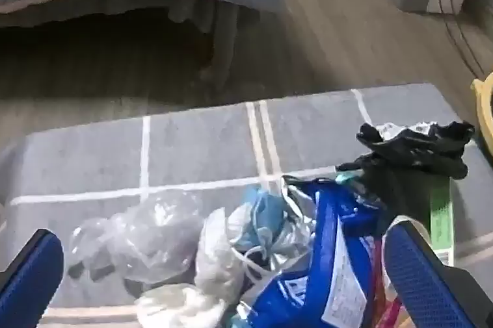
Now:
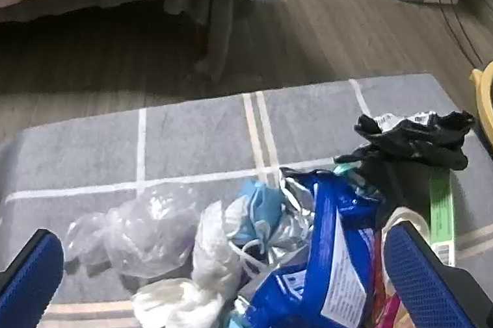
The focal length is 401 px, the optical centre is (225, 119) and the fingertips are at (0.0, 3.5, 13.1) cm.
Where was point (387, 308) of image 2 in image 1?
[387, 313]
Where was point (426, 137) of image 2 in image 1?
[428, 146]
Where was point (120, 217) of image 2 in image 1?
[124, 223]
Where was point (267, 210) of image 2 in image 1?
[270, 217]
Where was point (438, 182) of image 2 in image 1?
[438, 190]
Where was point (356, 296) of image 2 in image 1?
[356, 301]
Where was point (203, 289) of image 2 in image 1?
[206, 294]
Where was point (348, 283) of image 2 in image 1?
[349, 289]
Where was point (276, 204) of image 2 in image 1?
[279, 211]
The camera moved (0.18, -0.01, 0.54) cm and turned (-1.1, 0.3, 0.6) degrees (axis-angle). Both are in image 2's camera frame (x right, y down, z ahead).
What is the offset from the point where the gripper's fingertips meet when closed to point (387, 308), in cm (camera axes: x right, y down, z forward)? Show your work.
In image 1: (387, 313)
Lens distortion: too large to triangulate
Depth ≈ 24.4 cm
Right of the camera ≈ 11.4 cm
Down from the camera ≈ 13.4 cm
From the fingertips = (right, down, depth) − fingertips = (11.4, 13.4, 24.4) − (0.0, 3.5, 13.1) = (11.4, 9.9, 11.3) cm
Would the fingertips close on that exact spot? no
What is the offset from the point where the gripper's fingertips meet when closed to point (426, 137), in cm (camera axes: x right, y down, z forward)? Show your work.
In image 1: (428, 146)
Lens distortion: too large to triangulate
Depth ≈ 27.0 cm
Right of the camera ≈ 14.9 cm
Down from the camera ≈ 1.4 cm
From the fingertips = (right, down, depth) − fingertips = (14.9, 1.4, 27.0) − (0.0, 3.5, 13.1) = (14.9, -2.1, 13.9) cm
Would the fingertips close on that exact spot? no
